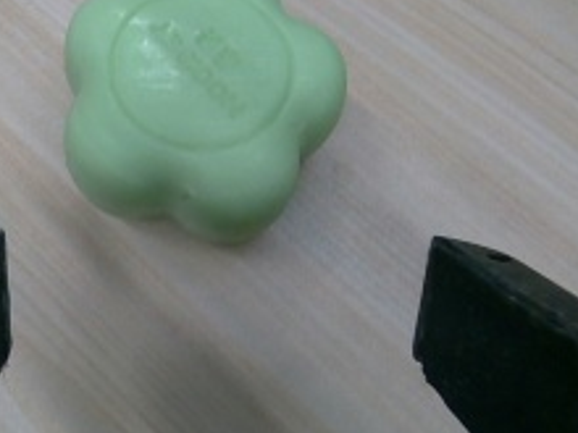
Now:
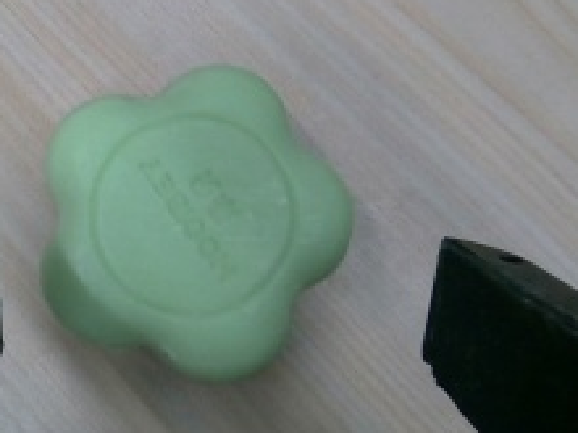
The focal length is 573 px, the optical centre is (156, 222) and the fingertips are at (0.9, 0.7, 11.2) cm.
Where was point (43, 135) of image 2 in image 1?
[60, 58]
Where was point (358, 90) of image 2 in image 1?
[342, 8]
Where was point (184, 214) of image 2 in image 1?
[193, 65]
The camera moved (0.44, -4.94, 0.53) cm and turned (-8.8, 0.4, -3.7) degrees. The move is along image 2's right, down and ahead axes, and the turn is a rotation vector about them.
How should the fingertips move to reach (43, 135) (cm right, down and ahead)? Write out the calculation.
In image 1: (60, 58)
Lens distortion: small
Without the rotation = (60, 58) rotated by (8.8, -0.4, 3.7) degrees = (64, -49)
Shift in y = -49 - 135 = -184 px
Pixels from centre = -49 - 222 = -271 px
Depth = (focal length × move down - pixels from centre × move ahead) / shift = (573 × (-4.94) - (-271) × 0.53) / (-184) = (-2830.62 - (-143.63)) / (-184) = -2686.99 / (-184) = 14.6 cm
Right of the camera = (x - centre x) × depth / focal length = (43 - 156) × 14.6 / 573 = -2.9 cm
Down from the camera = (y - centre y) × depth / focal length = (135 - 222) × 14.6 / 573 = -2.2 cm
From the fingertips = (right, down, depth) - fingertips = (-2.9, -2.2, 14.6) - (0.9, 0.7, 11.2) = (-3.8, -2.9, 3.4) cm
Between the fingers? no
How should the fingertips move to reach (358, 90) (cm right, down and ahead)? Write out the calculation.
In image 1: (342, 8)
Lens distortion: small
Without the rotation = (342, 8) rotated by (8.8, -0.4, 3.7) degrees = (368, -85)
Shift in y = -85 - 90 = -175 px
Pixels from centre = -85 - 222 = -307 px
Depth = (focal length × move down - pixels from centre × move ahead) / shift = (573 × (-4.94) - (-307) × 0.53) / (-175) = (-2830.62 - (-162.71)) / (-175) = -2667.91 / (-175) = 15.2 cm
Right of the camera = (x - centre x) × depth / focal length = (358 - 156) × 15.2 / 573 = 5.4 cm
Down from the camera = (y - centre y) × depth / focal length = (90 - 222) × 15.2 / 573 = -3.5 cm
From the fingertips = (right, down, depth) - fingertips = (5.4, -3.5, 15.2) - (0.9, 0.7, 11.2) = (4.5, -4.2, 4.0) cm
Between the fingers? no
